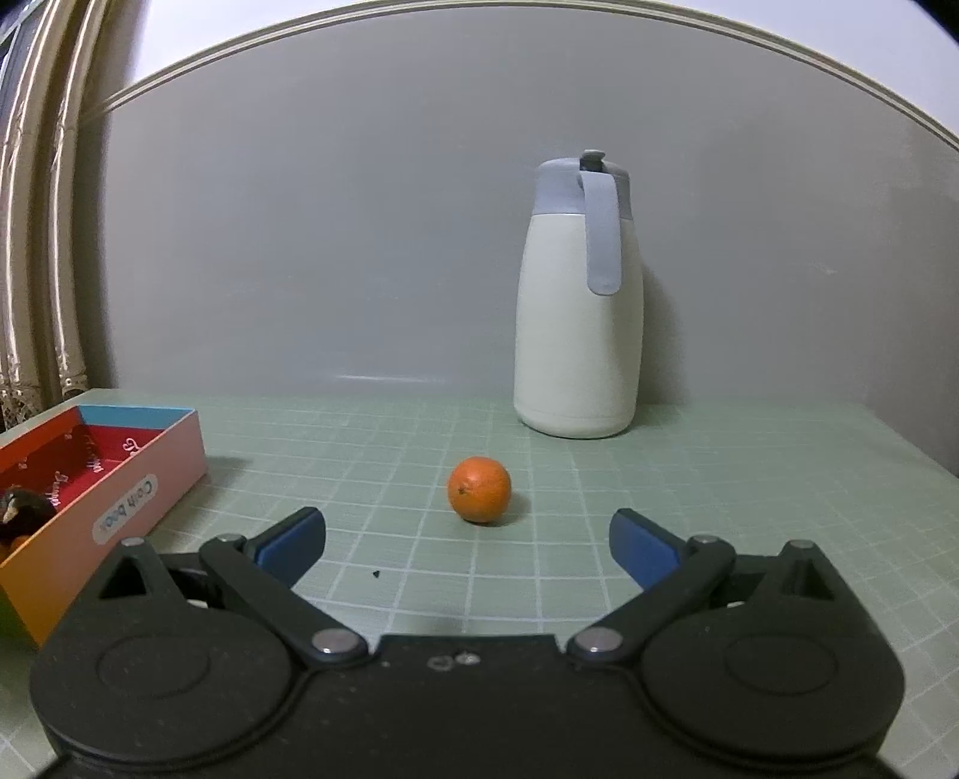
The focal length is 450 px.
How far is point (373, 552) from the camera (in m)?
0.26
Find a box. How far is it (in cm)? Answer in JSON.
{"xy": [111, 442], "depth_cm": 32.8}
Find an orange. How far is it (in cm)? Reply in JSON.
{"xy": [478, 488], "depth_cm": 27.2}
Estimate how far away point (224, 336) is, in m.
0.58
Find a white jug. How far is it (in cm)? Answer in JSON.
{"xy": [584, 334], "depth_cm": 38.4}
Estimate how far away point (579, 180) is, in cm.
34.3
